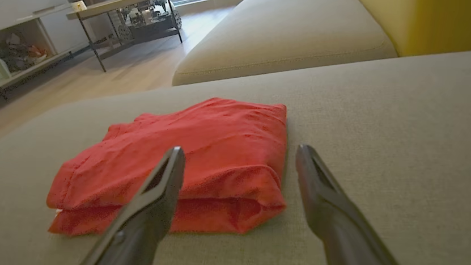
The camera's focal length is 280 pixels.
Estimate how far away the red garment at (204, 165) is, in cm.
26.2
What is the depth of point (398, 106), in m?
0.309
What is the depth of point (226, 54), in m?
0.742
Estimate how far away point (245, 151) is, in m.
0.226
